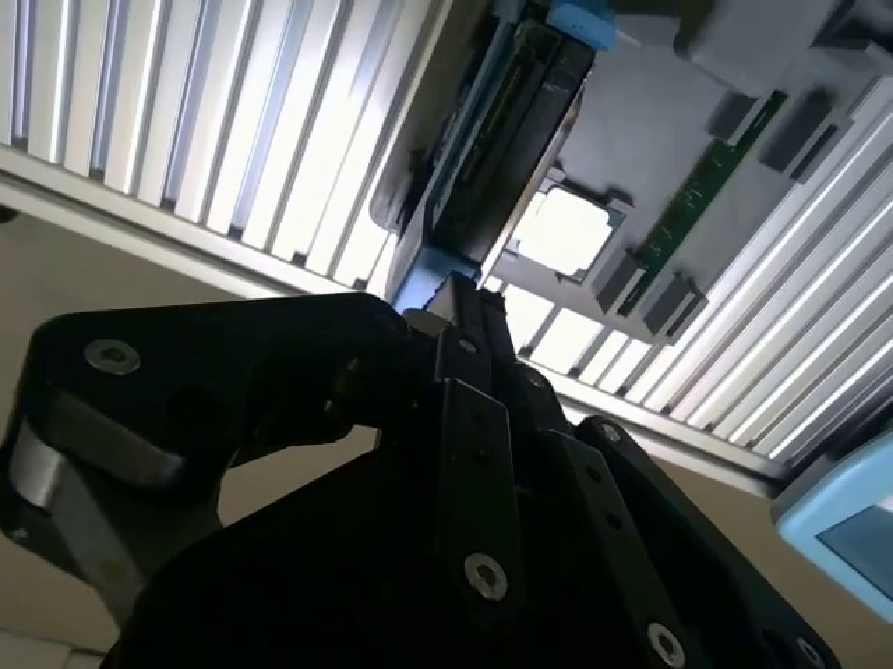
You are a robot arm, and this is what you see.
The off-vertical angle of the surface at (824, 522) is 89°.
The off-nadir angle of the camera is 32°.
